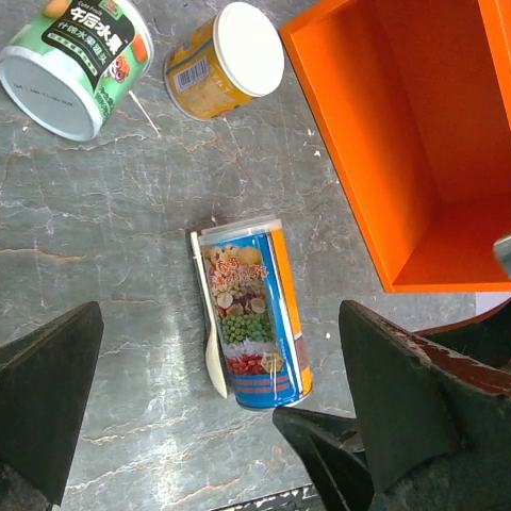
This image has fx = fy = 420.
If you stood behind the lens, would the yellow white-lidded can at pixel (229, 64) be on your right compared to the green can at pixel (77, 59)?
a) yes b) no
a
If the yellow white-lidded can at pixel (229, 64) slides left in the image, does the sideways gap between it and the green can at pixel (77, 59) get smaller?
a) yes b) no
a
